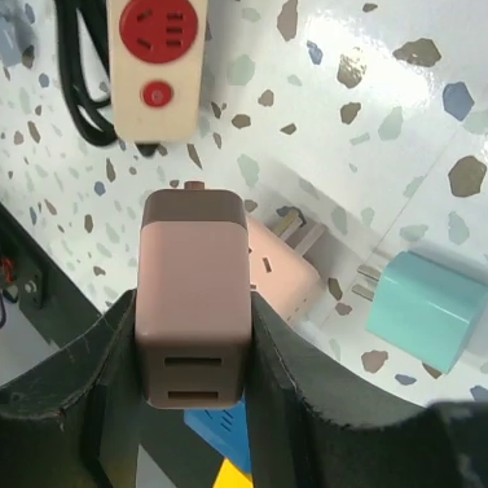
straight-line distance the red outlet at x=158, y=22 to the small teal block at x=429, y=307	0.177 m.
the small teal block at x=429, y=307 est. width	0.042 m.
